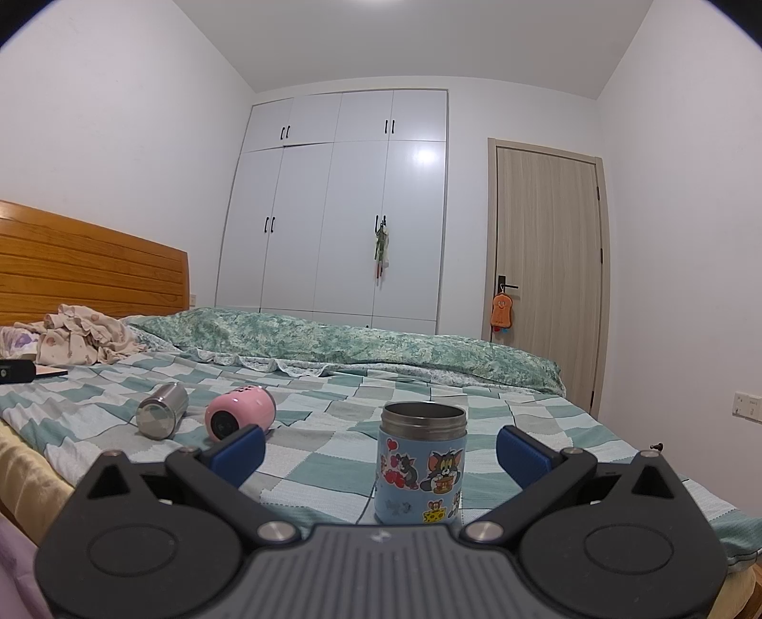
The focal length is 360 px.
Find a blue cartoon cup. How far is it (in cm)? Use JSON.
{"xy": [422, 437], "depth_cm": 28.7}
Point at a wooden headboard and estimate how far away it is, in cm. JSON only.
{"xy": [109, 269], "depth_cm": 147.9}
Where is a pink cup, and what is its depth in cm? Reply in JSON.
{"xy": [247, 404], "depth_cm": 47.3}
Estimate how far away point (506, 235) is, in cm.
229.2
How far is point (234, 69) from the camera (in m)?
2.193
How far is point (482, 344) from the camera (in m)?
1.285
